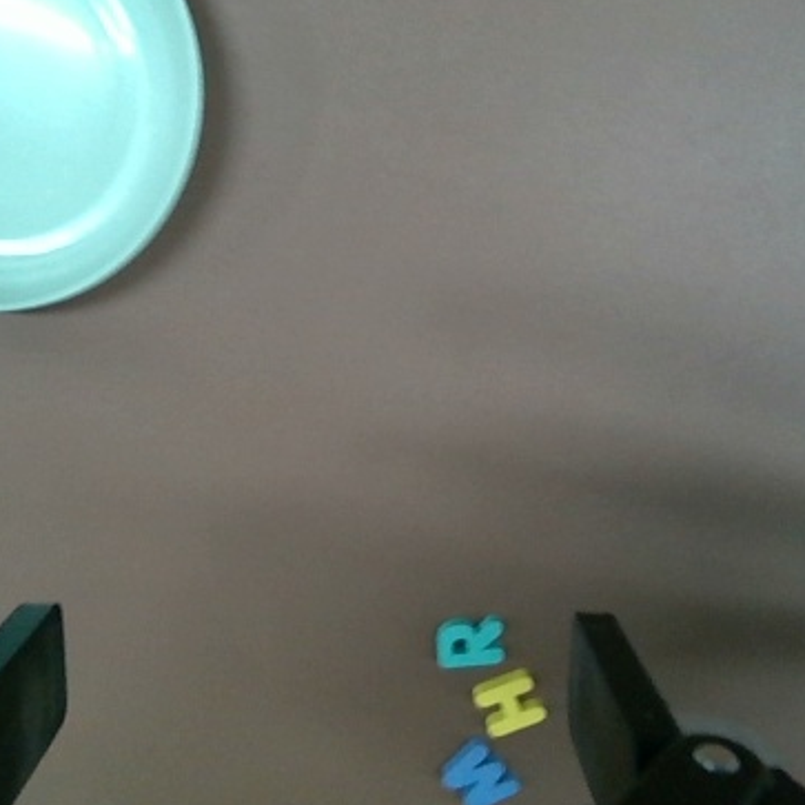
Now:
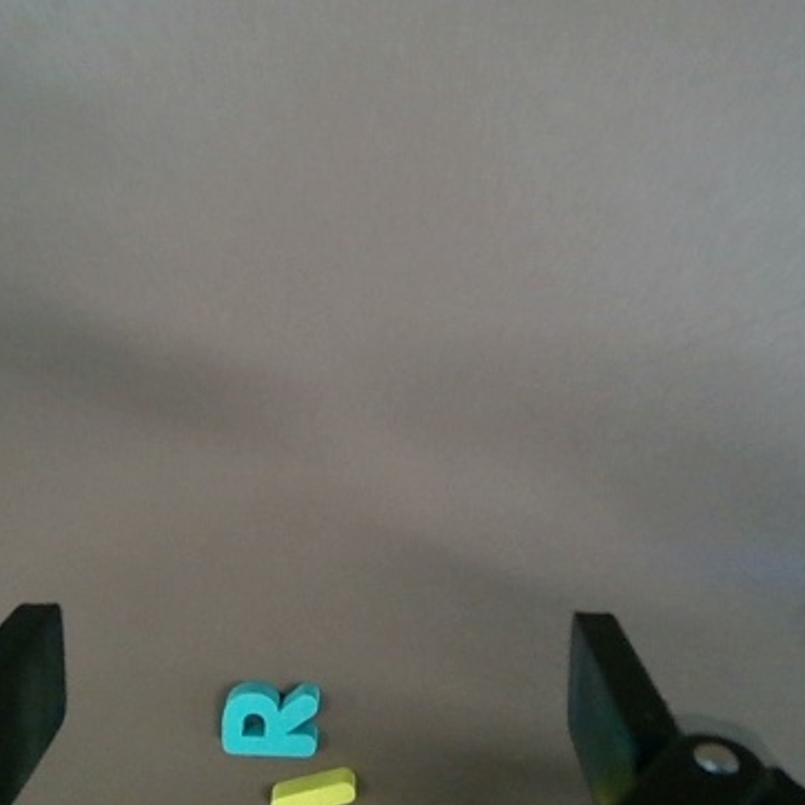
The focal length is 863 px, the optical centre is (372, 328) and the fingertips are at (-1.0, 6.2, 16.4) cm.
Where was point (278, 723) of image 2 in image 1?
[476, 643]
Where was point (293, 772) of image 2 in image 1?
[488, 675]
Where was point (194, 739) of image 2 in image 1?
[418, 660]
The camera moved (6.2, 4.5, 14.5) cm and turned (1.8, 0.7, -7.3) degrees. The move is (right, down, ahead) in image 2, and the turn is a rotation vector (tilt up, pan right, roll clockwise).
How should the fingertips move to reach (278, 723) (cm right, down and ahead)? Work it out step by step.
Same point in image 1: (476, 643)
Lens distortion: small
With the camera's turn undone = (476, 643) rotated by (-1.8, -0.7, 7.3) degrees = (424, 684)
Parallax in x = 424 - 278 = 146 px
Pixels from centre = 424 - 372 = 52 px
Depth = (focal length · move right - pixels from centre · move ahead) / parallax = (863 · 6.2 - 52 · 14.5) / 146 = (5350.6 - 754) / 146 = 4596.6 / 146 = 31.5 cm
Right of the camera = (x - centre x) · depth / focal length = (278 - 372) · 31.5 / 863 = -3.4 cm
Down from the camera = (y - centre y) · depth / focal length = (723 - 328) · 31.5 / 863 = 14.4 cm
Offset = (right, down, depth) - fingertips = (-3.4, 14.4, 31.5) - (-1.0, 6.2, 16.4) = (-2.4, 8.2, 15.1) cm
Between the fingers? no
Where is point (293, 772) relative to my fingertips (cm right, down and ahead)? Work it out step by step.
Same point in image 1: (488, 675)
Lens distortion: small
With the camera's turn undone = (488, 675) rotated by (-1.8, -0.7, 7.3) degrees = (432, 718)
Parallax in x = 432 - 293 = 139 px
Pixels from centre = 432 - 372 = 60 px
Depth = (focal length · move right - pixels from centre · move ahead) / parallax = (863 · 6.2 - 60 · 14.5) / 139 = (5350.6 - 870) / 139 = 4480.6 / 139 = 32.2 cm
Right of the camera = (x - centre x) · depth / focal length = (293 - 372) · 32.2 / 863 = -2.9 cm
Down from the camera = (y - centre y) · depth / focal length = (772 - 328) · 32.2 / 863 = 16.6 cm
Offset = (right, down, depth) - fingertips = (-2.9, 16.6, 32.2) - (-1.0, 6.2, 16.4) = (-1.9, 10.4, 15.8) cm
Between the fingers? no
